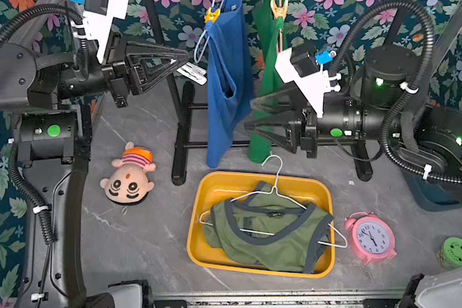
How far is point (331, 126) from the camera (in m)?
0.431
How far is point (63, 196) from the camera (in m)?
0.404
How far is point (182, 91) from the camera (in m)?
1.166
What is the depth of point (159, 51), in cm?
43.8
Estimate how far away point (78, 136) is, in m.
0.435
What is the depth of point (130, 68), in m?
0.428
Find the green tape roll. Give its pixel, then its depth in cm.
(460, 254), 79.5 cm
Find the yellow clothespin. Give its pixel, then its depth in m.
(211, 15), 0.588 m
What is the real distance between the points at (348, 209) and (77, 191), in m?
0.721
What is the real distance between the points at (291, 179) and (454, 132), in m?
0.554
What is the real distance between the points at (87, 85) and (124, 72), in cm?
5.7
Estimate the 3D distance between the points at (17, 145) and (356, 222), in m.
0.766
